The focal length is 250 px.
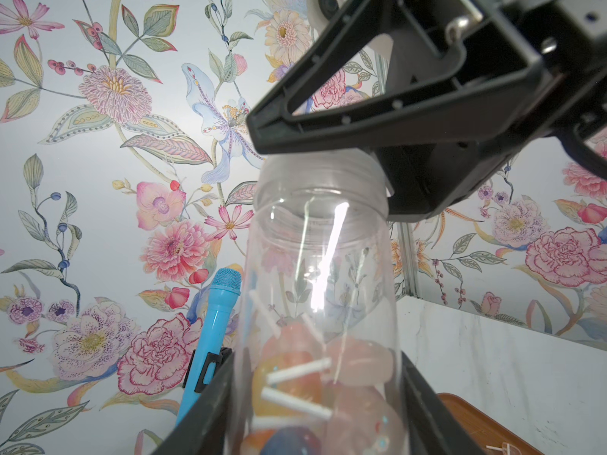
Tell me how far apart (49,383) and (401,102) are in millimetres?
633

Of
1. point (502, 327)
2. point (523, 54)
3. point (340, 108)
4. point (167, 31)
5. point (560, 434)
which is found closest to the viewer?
point (523, 54)

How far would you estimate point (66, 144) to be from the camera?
0.449 metres

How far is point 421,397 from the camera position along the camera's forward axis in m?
0.075

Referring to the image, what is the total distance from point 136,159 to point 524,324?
987 mm

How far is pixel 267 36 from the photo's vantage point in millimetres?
637

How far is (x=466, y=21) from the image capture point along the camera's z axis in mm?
64

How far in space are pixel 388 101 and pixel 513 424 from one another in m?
0.552

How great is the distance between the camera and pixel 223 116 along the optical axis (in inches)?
22.95

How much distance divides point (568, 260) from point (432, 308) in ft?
1.105

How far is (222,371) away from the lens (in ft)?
0.296

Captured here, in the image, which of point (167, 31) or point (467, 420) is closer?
point (467, 420)

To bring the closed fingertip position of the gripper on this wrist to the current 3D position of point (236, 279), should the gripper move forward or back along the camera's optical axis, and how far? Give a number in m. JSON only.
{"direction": "forward", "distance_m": 0.325}

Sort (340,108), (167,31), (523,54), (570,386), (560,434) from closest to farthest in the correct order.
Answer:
(523,54) → (340,108) → (560,434) → (570,386) → (167,31)

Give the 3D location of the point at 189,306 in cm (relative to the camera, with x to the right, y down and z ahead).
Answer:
(-23.4, 15.2, 54.8)

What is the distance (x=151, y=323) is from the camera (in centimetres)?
51.4

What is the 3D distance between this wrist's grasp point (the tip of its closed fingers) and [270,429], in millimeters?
37

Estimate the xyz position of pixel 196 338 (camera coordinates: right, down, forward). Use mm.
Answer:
(-222, 217, 555)

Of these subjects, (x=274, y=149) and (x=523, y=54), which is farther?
(x=274, y=149)

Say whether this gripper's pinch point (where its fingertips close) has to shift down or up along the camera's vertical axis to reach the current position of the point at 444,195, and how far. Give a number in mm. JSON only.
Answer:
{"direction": "up", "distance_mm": 62}

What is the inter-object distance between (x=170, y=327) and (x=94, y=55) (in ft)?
1.590

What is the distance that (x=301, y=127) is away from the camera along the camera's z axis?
7.7cm

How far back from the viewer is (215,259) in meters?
0.575

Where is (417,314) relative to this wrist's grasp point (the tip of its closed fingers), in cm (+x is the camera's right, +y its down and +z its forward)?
(33.2, 19.1, 64.5)

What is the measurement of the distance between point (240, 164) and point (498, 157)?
22.57 inches

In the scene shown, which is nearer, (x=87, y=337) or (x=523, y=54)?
(x=523, y=54)

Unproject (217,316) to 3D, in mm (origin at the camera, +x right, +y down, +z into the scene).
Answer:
(-127, 124, 394)
